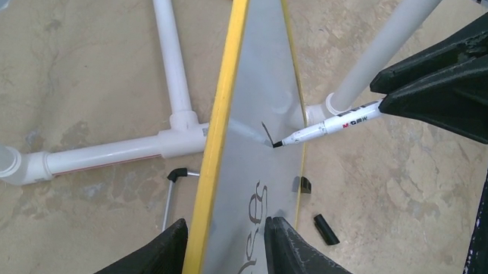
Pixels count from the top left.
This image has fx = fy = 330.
Where is the marker at pixel x=364, y=113 left-right relative to the gripper fingers, and how far?
Answer: My estimate is 7.7 cm right.
Looking down the gripper's axis, how far ahead of the tips is the marker at pixel x=364, y=113?
Answer: I'd say 7.5 cm.
